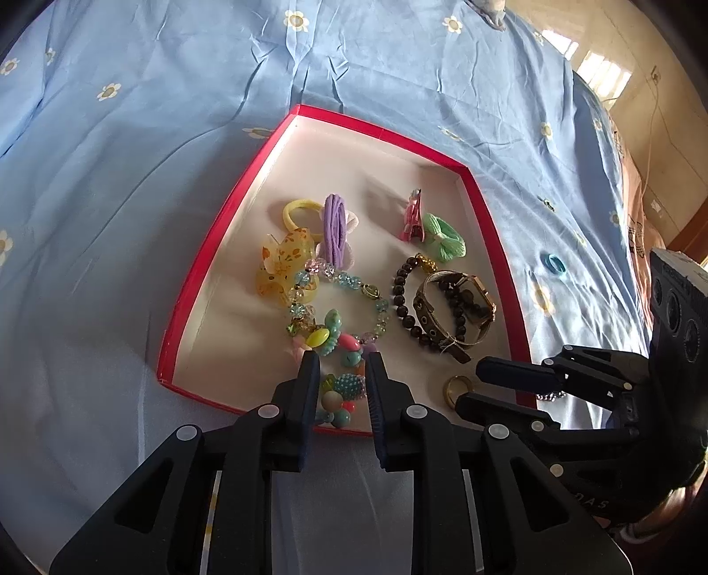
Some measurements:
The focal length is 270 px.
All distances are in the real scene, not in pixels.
the spot at pixel (418, 414) to the spot at pixel (340, 261) straight line: 10.7 centimetres
Distance (the spot at pixel (483, 343), the spot at pixel (117, 340)): 23.0 centimetres
the spot at pixel (483, 343) z distance from camera: 17.4 centimetres
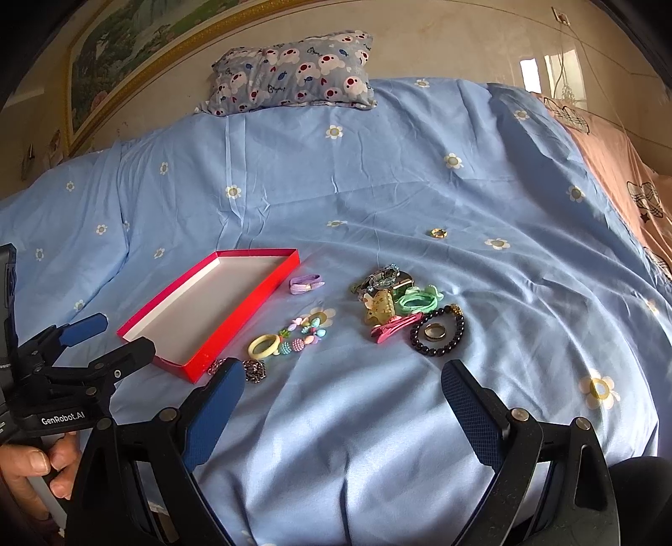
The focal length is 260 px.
the spot at pixel (366, 123) to the spot at pixel (225, 335) straight line: 62.7 centimetres
Distance (the spot at pixel (479, 167), the spot at pixel (279, 255)): 51.7 centimetres
the spot at pixel (279, 255) z distance from camera: 46.1 centimetres
